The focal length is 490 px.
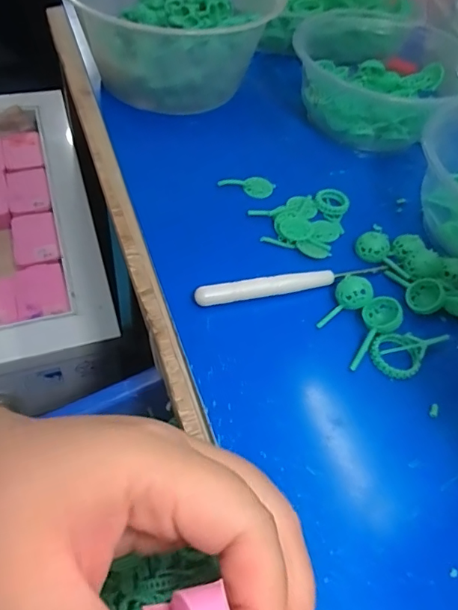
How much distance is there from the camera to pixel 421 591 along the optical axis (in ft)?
0.675

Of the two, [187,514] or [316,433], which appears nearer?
[187,514]

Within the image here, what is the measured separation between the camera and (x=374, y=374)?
0.260m

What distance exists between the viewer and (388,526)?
0.718 ft

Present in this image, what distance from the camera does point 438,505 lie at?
22.7 centimetres

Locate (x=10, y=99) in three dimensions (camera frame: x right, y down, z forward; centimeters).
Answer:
(-28.5, -27.0, 61.8)

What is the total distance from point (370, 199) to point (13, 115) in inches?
18.77

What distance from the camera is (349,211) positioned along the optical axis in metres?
0.332

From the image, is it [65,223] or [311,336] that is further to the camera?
[65,223]

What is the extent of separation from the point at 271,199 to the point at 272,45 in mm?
206

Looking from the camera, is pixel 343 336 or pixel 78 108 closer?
pixel 343 336

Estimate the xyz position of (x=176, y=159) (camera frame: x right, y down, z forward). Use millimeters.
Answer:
(-41, -114, 378)

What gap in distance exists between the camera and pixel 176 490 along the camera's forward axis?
0.134 meters

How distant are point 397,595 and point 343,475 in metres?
0.047

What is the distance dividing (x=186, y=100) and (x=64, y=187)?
305 mm

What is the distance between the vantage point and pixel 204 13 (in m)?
0.374

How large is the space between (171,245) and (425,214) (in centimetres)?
17.8

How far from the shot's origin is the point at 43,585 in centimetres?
12.5

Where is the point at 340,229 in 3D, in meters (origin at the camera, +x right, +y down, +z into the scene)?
(0.072, -0.050, 0.319)

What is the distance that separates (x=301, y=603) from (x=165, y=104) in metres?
0.335

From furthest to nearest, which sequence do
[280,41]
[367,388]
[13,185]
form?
[13,185] > [280,41] > [367,388]

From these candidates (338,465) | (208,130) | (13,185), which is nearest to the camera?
(338,465)

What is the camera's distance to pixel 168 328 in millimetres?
265
